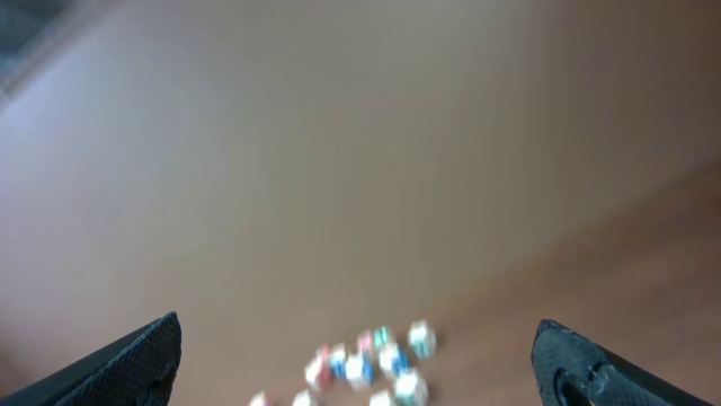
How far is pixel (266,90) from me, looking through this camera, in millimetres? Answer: 619 mm
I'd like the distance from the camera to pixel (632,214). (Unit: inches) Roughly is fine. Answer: 22 in
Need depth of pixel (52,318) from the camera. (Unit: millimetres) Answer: 803 mm
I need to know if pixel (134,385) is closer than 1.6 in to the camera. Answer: nope
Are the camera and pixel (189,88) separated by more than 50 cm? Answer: yep
